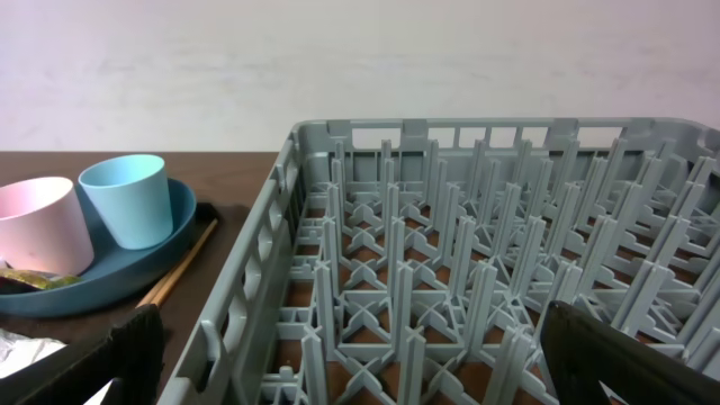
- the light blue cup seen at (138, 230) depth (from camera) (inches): 14
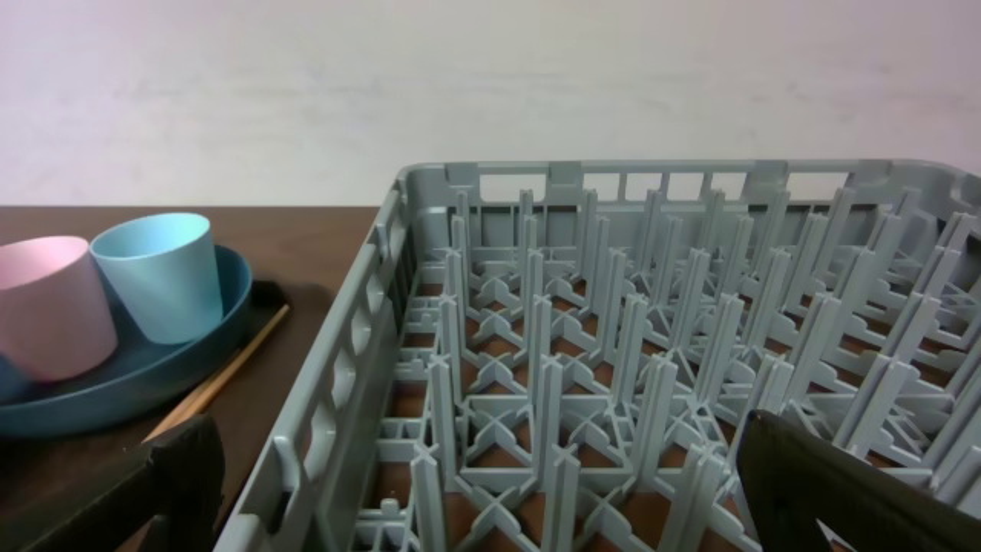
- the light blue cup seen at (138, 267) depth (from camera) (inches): 13
